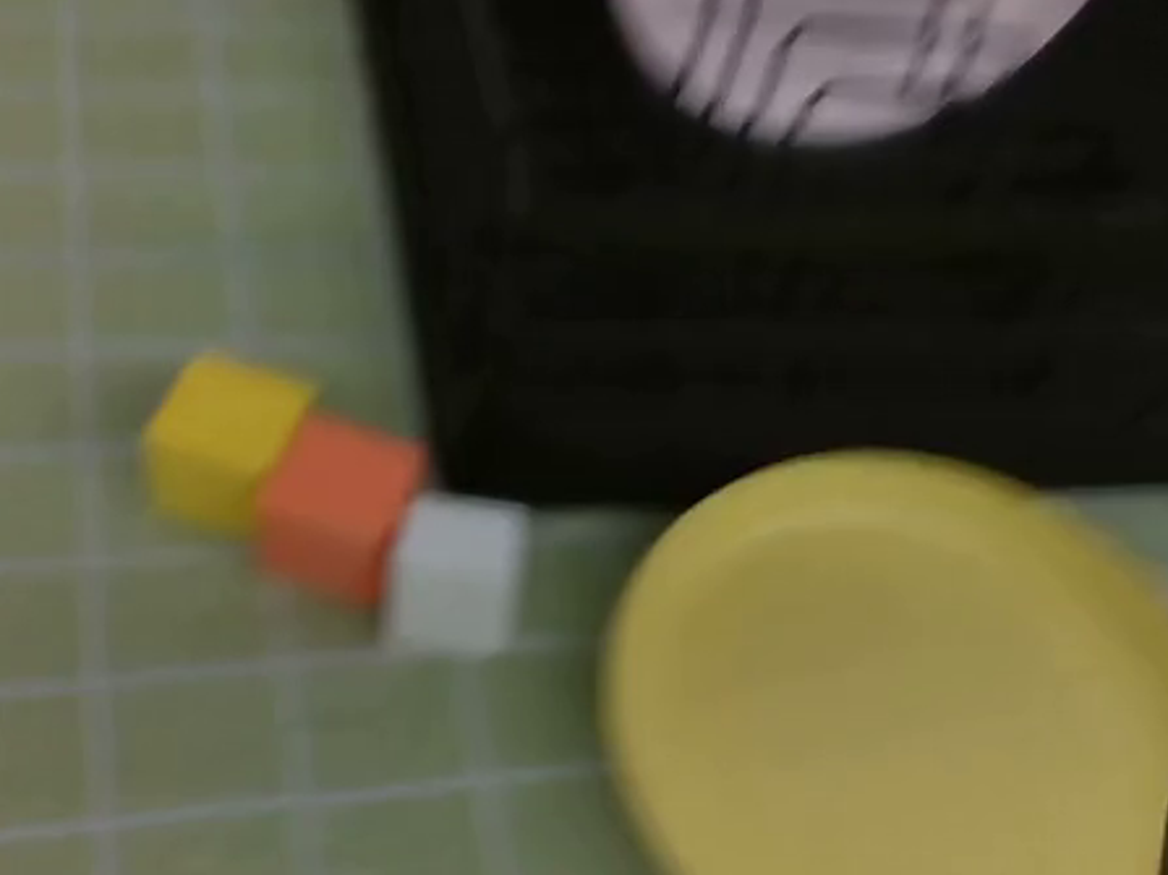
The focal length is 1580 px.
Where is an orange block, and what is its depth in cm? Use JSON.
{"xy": [333, 502], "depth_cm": 42.1}
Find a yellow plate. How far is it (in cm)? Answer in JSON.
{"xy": [908, 714], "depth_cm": 45.8}
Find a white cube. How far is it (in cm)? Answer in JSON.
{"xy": [461, 549], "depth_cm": 42.1}
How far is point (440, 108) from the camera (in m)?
0.52
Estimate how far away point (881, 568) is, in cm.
48.9
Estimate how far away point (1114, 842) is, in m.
0.45
